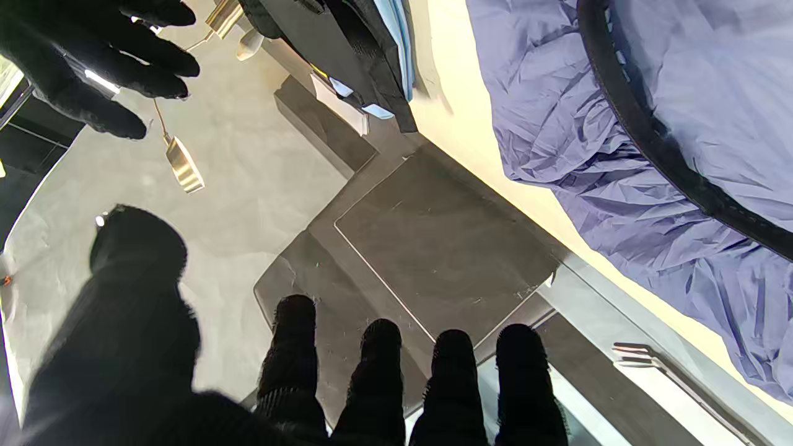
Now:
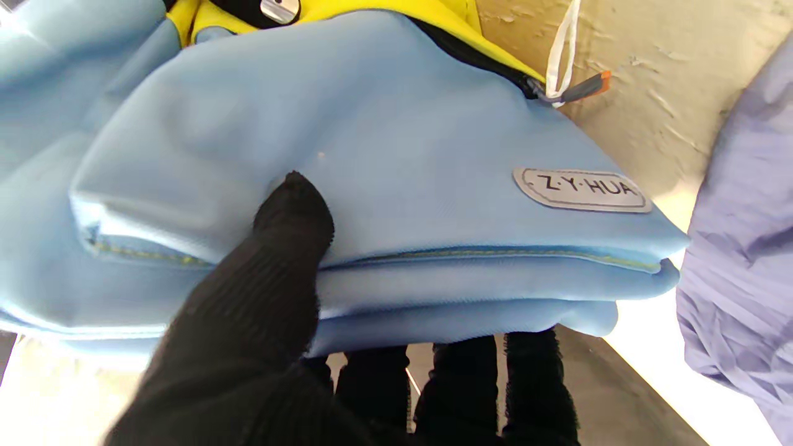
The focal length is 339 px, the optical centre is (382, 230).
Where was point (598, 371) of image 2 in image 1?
[491, 210]
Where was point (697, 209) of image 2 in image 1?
[480, 62]
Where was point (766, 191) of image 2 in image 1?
[500, 40]
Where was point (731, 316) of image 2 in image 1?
[515, 132]
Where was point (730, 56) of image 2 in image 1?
out of view
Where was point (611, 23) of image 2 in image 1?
out of view
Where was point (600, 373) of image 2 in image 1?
[491, 211]
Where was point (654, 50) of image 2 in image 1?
out of view
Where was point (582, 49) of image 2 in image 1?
out of view
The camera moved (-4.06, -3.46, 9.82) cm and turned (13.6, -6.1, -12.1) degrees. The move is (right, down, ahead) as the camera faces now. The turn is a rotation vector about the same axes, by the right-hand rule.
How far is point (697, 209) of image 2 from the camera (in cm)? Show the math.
Match in image 1: (480, 62)
Lens distortion: small
With the camera's turn undone = (480, 62) rotated by (-13.6, 6.1, 12.1) degrees = (535, 174)
Parallax in x = 535 - 697 = -162 px
Pixels from centre = 535 - 382 = 153 px
Depth = (focal length * move right - pixels from centre * move ahead) / parallax = (339 * (-4.06) - 153 * 9.82) / (-162) = (-1376.34 - 1502.46) / (-162) = -2878.8 / (-162) = 17.8 cm
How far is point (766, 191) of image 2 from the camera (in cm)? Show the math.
Match in image 1: (500, 40)
Lens distortion: too large to triangulate
Estimated depth: about 14.3 cm
